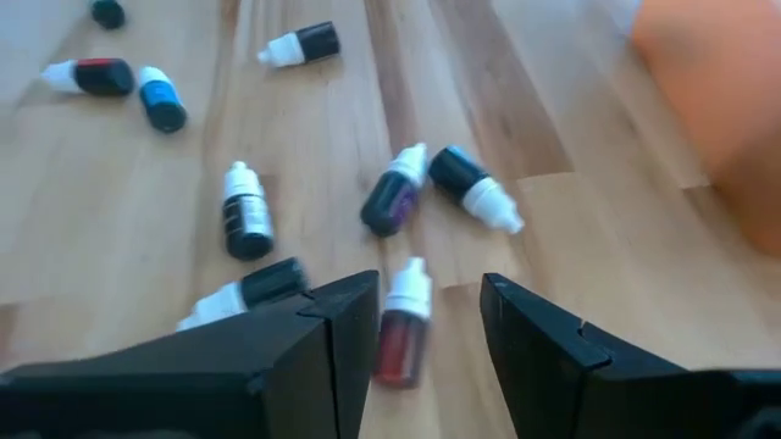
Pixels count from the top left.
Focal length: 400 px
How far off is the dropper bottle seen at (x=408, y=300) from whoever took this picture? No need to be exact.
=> 0.14 metres
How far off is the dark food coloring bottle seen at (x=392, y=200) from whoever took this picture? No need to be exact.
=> 0.17 metres
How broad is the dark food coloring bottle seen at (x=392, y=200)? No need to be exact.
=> 0.02 metres
